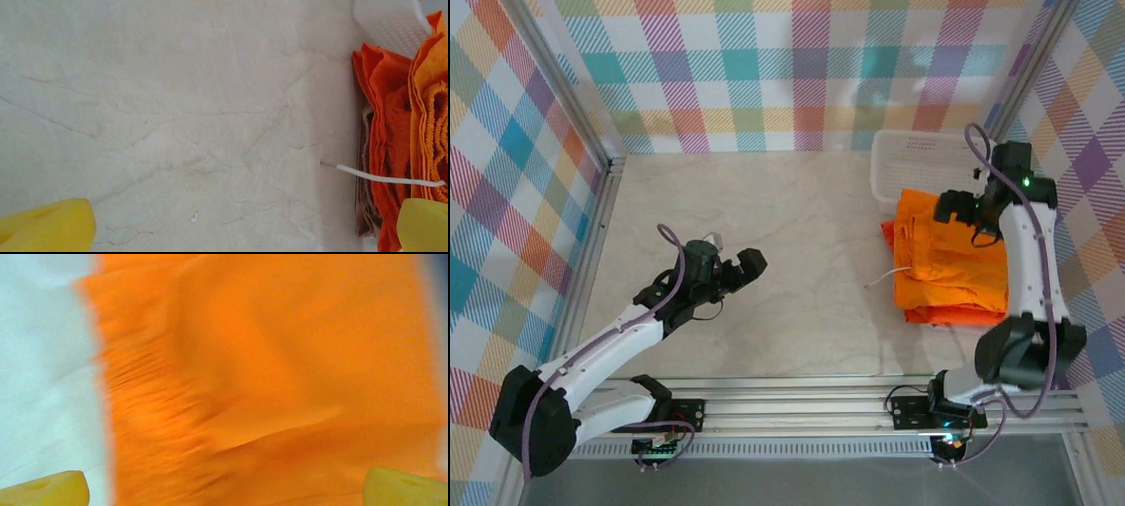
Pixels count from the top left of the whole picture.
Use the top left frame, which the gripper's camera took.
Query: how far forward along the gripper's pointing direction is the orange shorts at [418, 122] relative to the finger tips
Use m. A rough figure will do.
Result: 0.25
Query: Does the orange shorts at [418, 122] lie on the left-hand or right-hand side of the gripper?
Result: right
